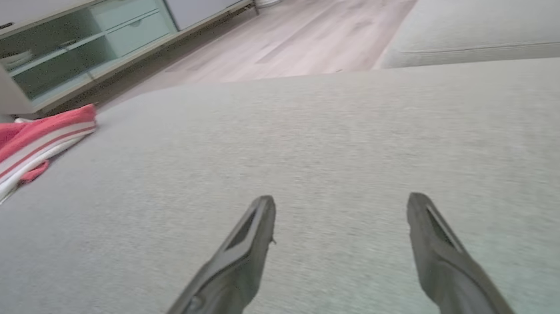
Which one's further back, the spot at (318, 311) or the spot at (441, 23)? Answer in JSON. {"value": "spot at (441, 23)"}
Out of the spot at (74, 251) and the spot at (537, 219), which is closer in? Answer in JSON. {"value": "spot at (537, 219)"}
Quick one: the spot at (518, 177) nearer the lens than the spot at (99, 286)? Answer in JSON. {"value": true}
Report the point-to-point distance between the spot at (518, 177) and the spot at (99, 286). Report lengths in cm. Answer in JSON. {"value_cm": 26.3}
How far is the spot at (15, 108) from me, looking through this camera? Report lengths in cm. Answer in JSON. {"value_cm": 180.3}
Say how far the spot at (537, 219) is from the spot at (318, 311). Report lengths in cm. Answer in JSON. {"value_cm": 11.6}
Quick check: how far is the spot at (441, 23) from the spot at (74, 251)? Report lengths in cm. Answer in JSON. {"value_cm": 56.0}
